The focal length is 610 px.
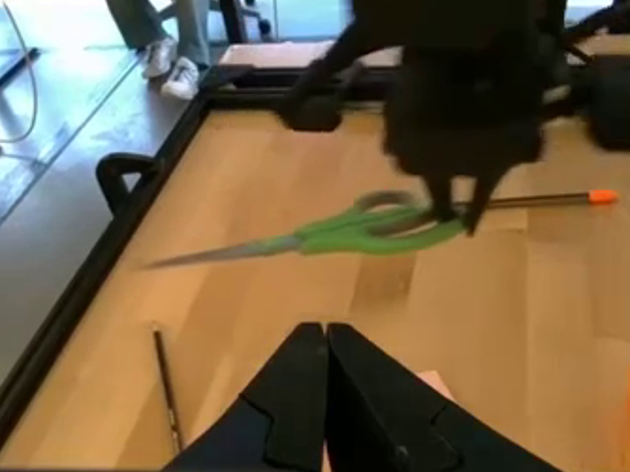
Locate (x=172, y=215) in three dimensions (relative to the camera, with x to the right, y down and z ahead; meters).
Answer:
(-0.154, -0.022, 0.645)

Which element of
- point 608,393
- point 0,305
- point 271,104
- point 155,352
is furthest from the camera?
point 0,305

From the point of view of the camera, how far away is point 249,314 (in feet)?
1.74

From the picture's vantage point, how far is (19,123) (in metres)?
2.64

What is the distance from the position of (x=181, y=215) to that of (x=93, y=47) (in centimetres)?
283.6

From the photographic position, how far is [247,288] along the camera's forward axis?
21.78 inches

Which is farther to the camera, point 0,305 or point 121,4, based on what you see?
point 121,4

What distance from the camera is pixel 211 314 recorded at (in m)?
0.54

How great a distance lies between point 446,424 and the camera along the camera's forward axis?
6.9 centimetres

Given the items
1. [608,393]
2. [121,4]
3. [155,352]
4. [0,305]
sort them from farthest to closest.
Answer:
[121,4], [0,305], [155,352], [608,393]

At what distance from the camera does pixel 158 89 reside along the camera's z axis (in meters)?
2.71

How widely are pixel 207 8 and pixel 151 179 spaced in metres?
1.95

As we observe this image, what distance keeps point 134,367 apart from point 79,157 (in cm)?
208.5

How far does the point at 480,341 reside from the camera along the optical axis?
48.4 cm

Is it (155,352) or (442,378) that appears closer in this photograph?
(442,378)

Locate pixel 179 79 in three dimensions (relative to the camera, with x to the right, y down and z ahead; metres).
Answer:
(-0.606, -0.693, 2.681)

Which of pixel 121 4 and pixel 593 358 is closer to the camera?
pixel 593 358

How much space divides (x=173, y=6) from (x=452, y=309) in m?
2.47

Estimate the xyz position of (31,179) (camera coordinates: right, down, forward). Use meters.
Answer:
(-1.110, -0.220, 2.296)

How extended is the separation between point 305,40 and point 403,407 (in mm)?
2740

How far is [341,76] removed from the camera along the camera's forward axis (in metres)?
0.33

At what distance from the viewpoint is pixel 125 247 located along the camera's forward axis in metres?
0.61

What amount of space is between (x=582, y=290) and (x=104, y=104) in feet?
8.33
